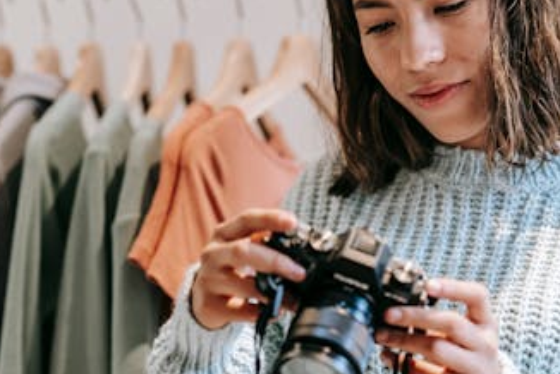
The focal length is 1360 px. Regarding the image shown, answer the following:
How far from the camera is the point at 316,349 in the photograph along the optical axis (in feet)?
2.66

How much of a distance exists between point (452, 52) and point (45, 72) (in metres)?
0.65

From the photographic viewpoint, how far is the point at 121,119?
1376mm

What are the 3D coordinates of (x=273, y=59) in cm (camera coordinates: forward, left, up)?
(183, 1, 17)

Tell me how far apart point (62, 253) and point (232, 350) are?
0.40 meters

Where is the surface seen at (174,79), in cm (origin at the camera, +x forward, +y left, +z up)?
(148, 12, 12)

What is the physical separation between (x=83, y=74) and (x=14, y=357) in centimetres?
35

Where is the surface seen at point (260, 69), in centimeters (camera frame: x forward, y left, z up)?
(183, 3, 16)

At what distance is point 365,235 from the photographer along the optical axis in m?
0.86

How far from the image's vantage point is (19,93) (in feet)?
4.66

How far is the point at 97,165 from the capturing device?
1.31 meters

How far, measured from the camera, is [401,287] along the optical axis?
862 mm

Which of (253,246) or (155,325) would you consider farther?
(155,325)

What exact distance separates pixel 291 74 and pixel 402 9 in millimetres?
470

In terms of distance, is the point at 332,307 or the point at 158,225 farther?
the point at 158,225

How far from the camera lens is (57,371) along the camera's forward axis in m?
1.29

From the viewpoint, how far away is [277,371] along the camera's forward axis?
84 centimetres

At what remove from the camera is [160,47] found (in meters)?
1.90

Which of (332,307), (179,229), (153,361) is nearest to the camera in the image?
(332,307)

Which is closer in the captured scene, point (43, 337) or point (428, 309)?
point (428, 309)

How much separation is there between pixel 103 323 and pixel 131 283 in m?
0.05

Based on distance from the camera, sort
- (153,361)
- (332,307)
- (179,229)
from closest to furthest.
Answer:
(332,307), (153,361), (179,229)

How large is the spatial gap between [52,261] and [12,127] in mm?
147
